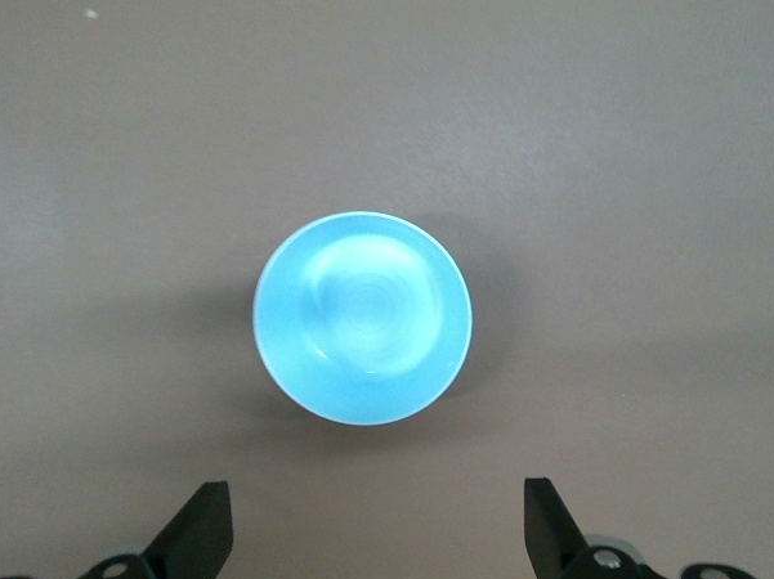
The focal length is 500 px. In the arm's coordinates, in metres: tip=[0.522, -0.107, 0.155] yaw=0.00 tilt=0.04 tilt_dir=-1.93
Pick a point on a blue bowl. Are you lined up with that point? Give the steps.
Blue bowl: at (363, 305)
Going straight down, the gripper lands at: (395, 364)
Error right in the image ≈ -0.019 m
Error up in the image ≈ 0.039 m
Image right, in the arm's axes = (cos(yaw), sin(yaw)) = (cos(0.00), sin(0.00)) = (1.000, 0.000)
Image up, in the arm's axes = (-sin(yaw), cos(yaw)) = (0.000, 1.000)
Move = error right × image right + error up × image up = -0.019 × (1.000, 0.000) + 0.039 × (0.000, 1.000) = (-0.019, 0.039) m
Target = tip + move = (0.522, -0.107) + (-0.019, 0.039) = (0.503, -0.068) m
Distance to move = √((-0.019)² + 0.039²) = 0.043 m
Lined up (within 0.02 m)? 0.043 ≥ 0.02, so no
